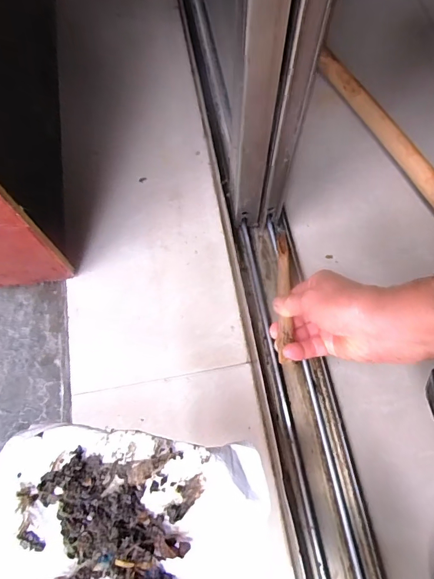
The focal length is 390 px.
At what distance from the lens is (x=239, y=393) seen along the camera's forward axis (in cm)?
41.9

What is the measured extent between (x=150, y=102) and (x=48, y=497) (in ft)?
1.800

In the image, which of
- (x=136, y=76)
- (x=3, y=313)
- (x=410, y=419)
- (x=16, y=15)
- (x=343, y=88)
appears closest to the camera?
(x=410, y=419)

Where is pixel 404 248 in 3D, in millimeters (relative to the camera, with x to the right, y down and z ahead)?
(232, -51, 481)

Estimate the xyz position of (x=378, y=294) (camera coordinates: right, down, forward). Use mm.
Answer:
(122, 4, 293)

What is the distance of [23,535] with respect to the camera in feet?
0.567

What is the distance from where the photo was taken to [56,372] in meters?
0.450

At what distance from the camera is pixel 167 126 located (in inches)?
22.13

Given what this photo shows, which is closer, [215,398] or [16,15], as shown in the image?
[215,398]

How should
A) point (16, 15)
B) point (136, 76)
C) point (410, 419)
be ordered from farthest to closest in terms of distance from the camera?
point (16, 15) > point (136, 76) > point (410, 419)

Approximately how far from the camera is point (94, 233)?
496mm

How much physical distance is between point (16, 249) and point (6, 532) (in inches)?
11.25

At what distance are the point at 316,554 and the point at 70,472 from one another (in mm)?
269

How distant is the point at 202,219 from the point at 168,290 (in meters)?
0.103

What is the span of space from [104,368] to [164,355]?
0.068 m

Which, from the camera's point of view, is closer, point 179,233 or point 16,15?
point 179,233

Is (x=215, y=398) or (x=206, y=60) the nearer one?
(x=215, y=398)

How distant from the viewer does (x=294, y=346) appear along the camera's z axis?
334 millimetres

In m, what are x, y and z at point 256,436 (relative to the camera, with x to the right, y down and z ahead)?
(0.040, 0.151, 0.399)

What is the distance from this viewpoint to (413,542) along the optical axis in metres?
0.362

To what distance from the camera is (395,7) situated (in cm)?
63.0

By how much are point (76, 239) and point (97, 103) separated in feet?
0.749

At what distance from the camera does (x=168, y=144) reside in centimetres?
54.9
